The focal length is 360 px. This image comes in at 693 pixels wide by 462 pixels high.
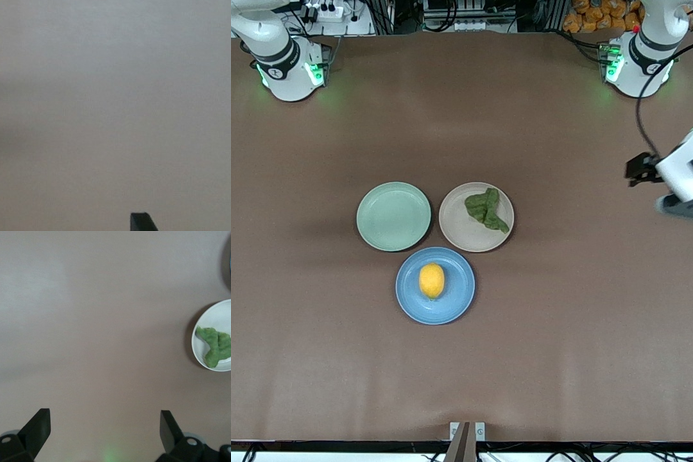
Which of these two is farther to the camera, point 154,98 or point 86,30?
point 154,98

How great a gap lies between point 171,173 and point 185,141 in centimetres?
6.1

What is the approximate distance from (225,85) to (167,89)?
3.79 inches

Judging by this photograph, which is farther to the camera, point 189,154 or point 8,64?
point 189,154

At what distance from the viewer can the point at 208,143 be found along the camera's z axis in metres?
0.64

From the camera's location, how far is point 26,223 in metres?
0.62

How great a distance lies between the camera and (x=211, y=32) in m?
0.60

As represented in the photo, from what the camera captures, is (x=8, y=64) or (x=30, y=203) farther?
(x=30, y=203)

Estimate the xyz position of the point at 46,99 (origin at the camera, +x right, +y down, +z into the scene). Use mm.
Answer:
(-113, -26, 582)

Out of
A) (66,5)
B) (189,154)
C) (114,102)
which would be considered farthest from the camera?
(189,154)

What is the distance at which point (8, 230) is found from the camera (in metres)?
0.62

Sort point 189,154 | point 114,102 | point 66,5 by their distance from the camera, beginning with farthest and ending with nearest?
1. point 189,154
2. point 114,102
3. point 66,5

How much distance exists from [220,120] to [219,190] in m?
0.12

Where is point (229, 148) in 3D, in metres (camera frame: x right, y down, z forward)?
(0.187, 0.054, 0.651)

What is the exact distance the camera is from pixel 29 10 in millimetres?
547

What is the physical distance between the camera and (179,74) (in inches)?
24.02

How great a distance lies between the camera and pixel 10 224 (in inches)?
24.24

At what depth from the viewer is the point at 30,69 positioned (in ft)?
1.86

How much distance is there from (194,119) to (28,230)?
34.1cm

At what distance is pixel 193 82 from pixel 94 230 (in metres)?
0.30

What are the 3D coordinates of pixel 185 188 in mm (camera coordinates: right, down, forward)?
(115, 123, 653)

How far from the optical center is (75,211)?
24.80 inches

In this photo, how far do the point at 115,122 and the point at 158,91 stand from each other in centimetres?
8.7
